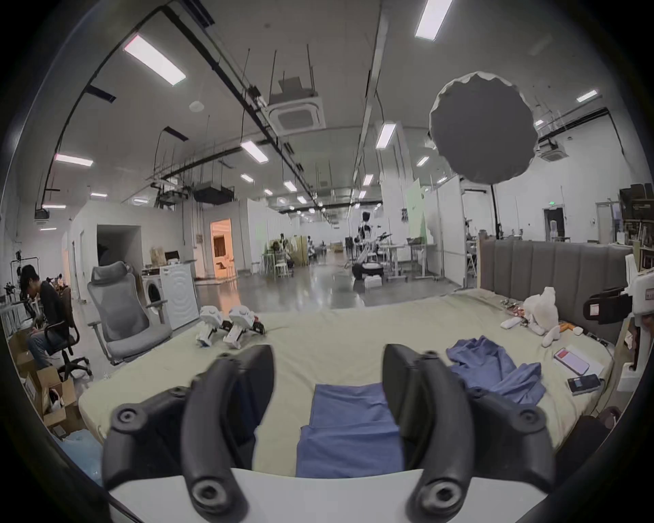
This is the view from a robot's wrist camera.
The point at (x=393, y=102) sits 172 inches from the camera.
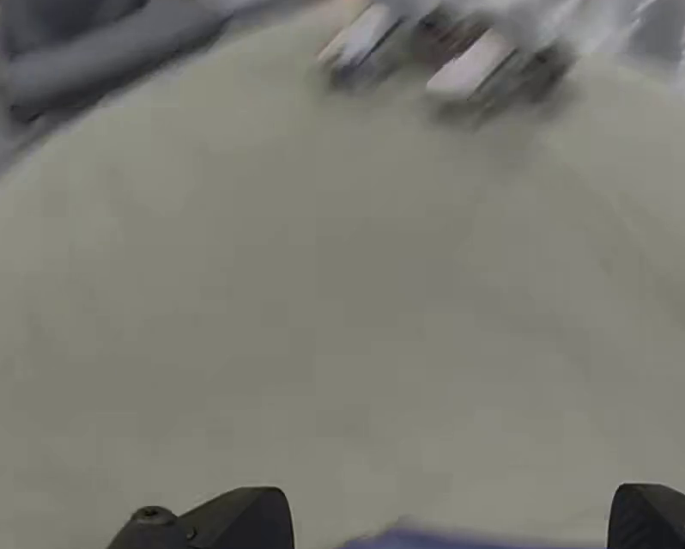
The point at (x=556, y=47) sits 24 inches from the camera.
